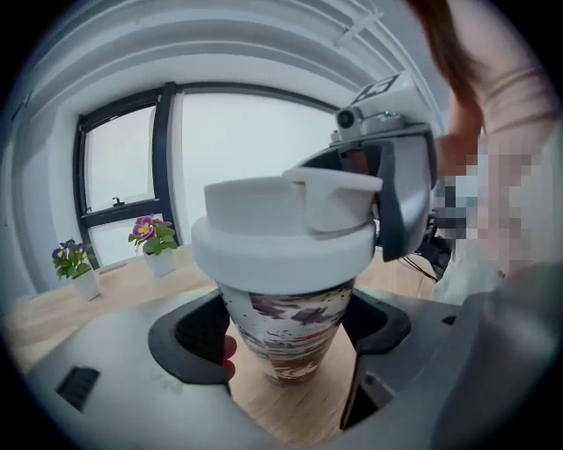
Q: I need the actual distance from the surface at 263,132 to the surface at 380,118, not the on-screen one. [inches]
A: 42.2 inches
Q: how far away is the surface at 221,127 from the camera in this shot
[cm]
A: 78.9 centimeters
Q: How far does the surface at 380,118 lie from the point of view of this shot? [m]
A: 0.078 meters
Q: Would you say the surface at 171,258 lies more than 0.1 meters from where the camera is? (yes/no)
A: yes
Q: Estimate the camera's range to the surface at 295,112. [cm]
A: 95.7 centimeters
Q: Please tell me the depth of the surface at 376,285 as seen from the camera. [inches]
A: 9.0 inches
